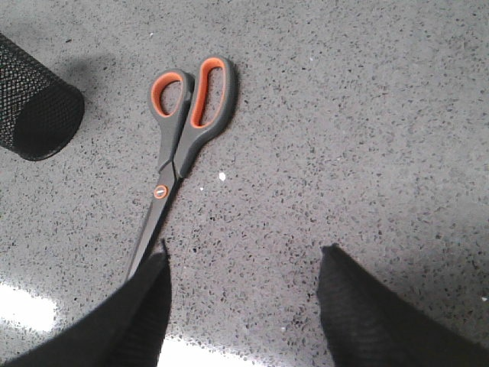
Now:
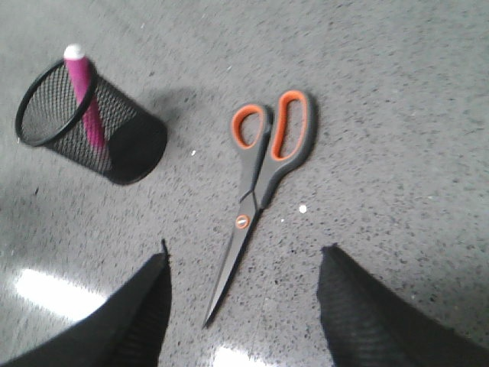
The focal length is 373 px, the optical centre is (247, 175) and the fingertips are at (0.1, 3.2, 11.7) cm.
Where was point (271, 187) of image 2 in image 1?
[191, 156]
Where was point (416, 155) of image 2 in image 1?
[327, 120]
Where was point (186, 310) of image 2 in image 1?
[103, 285]
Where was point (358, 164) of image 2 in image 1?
[275, 130]
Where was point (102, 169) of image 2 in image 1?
[11, 144]
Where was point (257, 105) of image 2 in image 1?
[178, 72]
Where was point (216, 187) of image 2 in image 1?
[135, 159]
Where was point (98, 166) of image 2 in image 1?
[7, 141]
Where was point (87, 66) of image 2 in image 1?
out of view
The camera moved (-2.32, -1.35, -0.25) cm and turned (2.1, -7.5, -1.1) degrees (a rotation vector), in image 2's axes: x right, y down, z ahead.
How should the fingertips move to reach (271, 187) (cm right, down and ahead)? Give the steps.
Match in image 1: (191, 156)
Lens distortion: small
Corrected for the turn = (191, 156) rotated by (-2.1, 7.5, 1.1) degrees = (241, 169)
Parallax in x = 241 - 271 = -30 px
Pixels from centre = 241 - 247 = -6 px
Depth = (focal length · move right - pixels from centre · move ahead) / parallax = (373 · (-2.32) - (-6) · (-0.25)) / (-30) = (-865.36 - 1.5) / (-30) = -866.86 / (-30) = 28.9 cm
Right of the camera = (x - centre x) · depth / focal length = (271 - 247) · 28.9 / 373 = 1.9 cm
Down from the camera = (y - centre y) · depth / focal length = (187 - 175) · 28.9 / 373 = 0.9 cm
From the fingertips = (right, down, depth) - fingertips = (1.9, 0.9, 28.9) - (0.1, 3.2, 11.7) = (1.8, -2.3, 17.2) cm
Between the fingers? no
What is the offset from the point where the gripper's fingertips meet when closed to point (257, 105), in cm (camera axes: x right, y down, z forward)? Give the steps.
Match in image 1: (178, 72)
Lens distortion: small
Corrected for the turn = (178, 72) rotated by (-2.1, 7.5, 1.1) degrees = (230, 87)
Parallax in x = 230 - 257 = -27 px
Pixels from centre = 230 - 247 = -17 px
Depth = (focal length · move right - pixels from centre · move ahead) / parallax = (373 · (-2.32) - (-17) · (-0.25)) / (-27) = (-865.36 - 4.25) / (-27) = -869.61 / (-27) = 32.2 cm
Right of the camera = (x - centre x) · depth / focal length = (257 - 247) · 32.2 / 373 = 0.9 cm
Down from the camera = (y - centre y) · depth / focal length = (105 - 175) · 32.2 / 373 = -6.0 cm
From the fingertips = (right, down, depth) - fingertips = (0.9, -6.0, 32.2) - (0.1, 3.2, 11.7) = (0.8, -9.2, 20.5) cm
Between the fingers? no
